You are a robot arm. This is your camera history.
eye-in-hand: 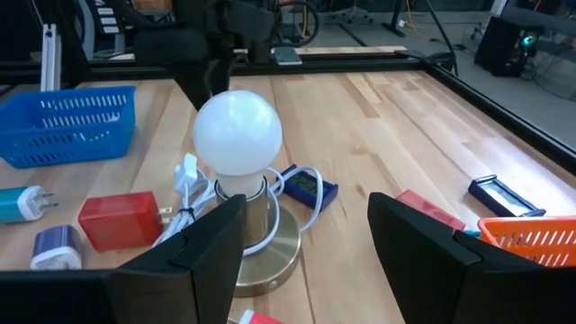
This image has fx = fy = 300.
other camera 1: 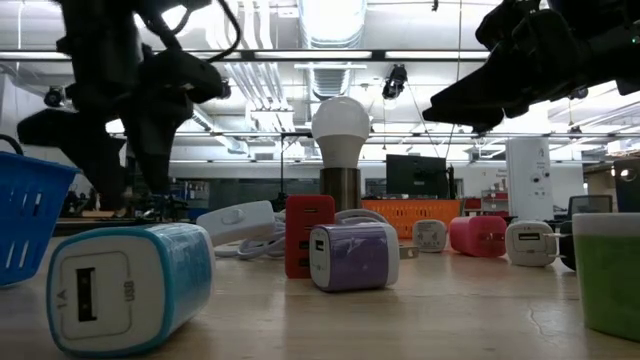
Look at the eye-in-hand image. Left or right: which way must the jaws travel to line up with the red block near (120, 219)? Left.
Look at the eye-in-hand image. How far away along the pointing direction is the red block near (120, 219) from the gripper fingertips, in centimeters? ~11.9 centimetres.
